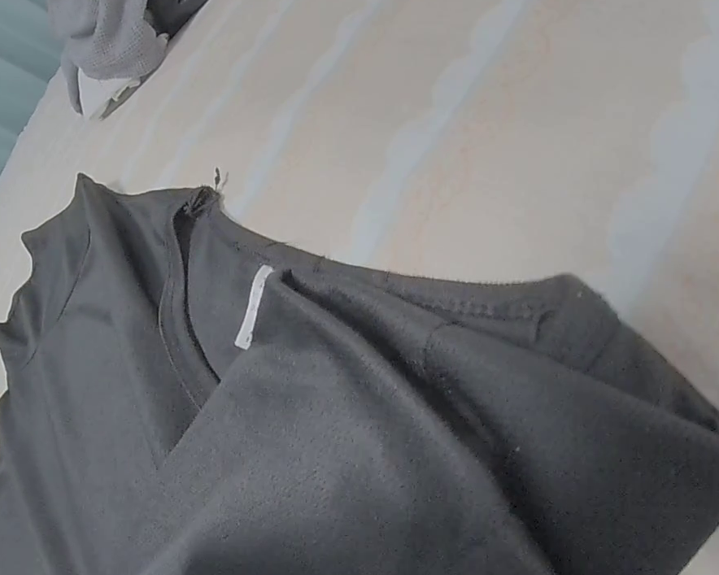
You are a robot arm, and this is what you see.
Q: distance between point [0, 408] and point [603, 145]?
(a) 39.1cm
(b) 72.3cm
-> (a) 39.1cm
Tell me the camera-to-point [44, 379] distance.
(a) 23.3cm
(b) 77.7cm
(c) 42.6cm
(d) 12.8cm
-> (a) 23.3cm
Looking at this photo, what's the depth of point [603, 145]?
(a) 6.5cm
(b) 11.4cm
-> (b) 11.4cm
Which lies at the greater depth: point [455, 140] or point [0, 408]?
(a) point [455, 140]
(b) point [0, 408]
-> (b) point [0, 408]
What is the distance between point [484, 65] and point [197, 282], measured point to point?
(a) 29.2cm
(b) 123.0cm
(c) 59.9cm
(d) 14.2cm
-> (d) 14.2cm
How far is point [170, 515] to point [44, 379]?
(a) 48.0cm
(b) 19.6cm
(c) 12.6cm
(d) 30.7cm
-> (b) 19.6cm
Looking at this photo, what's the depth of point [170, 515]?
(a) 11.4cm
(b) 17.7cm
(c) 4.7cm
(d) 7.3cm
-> (a) 11.4cm
